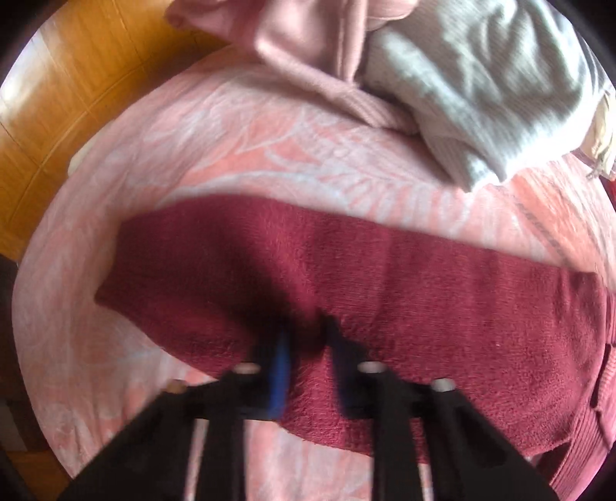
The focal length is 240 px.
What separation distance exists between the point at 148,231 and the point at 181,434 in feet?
0.46

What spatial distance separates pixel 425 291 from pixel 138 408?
193 millimetres

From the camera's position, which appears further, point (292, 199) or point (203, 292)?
point (292, 199)

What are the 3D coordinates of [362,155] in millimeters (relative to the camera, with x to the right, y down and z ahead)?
(41, -80, 162)

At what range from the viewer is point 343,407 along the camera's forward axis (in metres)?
0.07

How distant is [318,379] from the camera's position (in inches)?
4.07

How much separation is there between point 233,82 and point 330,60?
14.0 cm

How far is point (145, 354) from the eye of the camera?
0.12 metres

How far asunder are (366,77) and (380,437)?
236 millimetres

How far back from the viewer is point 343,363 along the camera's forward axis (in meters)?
0.08

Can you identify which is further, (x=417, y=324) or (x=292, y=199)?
(x=292, y=199)

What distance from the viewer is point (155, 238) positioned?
0.445 ft

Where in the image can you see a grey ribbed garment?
[481,88]

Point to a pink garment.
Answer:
(308,39)

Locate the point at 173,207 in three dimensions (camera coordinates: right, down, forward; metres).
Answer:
(-0.094, -0.038, 0.145)

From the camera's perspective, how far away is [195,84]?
228 mm

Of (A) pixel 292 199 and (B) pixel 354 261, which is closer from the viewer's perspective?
(B) pixel 354 261

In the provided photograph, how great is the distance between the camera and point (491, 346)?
4.10 inches

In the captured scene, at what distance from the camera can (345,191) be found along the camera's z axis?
150 mm
